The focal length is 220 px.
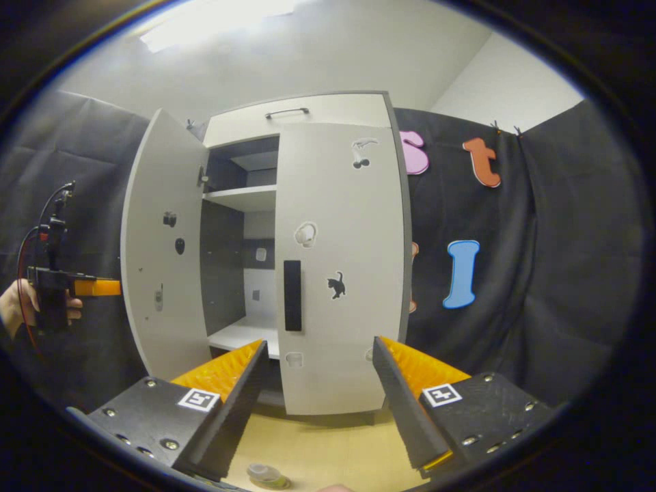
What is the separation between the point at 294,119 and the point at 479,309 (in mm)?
1087

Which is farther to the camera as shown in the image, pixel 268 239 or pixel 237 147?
pixel 268 239

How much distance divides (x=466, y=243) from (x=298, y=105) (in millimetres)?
832

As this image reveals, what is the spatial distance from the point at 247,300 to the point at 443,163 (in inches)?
41.77

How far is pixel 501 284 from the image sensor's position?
0.757 metres

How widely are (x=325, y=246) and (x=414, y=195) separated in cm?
55.3

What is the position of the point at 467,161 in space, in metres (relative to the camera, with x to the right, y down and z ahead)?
(0.607, -0.417, 0.751)

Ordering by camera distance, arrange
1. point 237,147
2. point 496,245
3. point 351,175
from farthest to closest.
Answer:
1. point 496,245
2. point 237,147
3. point 351,175

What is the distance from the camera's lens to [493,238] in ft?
2.475

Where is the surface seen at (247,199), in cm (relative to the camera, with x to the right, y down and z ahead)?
(-25.2, -16.7, 64.7)

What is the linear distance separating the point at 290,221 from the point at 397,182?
0.235 metres

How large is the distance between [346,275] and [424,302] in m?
0.569

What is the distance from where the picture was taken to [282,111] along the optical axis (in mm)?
509

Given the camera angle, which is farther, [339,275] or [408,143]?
[408,143]

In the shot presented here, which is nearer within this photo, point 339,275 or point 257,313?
point 339,275

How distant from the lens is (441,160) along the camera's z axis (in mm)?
767

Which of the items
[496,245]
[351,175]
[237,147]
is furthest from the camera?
[496,245]

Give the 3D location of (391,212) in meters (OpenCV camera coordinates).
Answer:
(0.125, -0.075, 0.412)

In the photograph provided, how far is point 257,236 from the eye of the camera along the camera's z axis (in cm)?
85.9

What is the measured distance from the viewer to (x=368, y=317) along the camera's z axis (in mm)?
419

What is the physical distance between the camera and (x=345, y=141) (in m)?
0.421

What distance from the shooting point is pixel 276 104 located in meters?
0.518

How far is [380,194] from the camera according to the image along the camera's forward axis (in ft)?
1.356
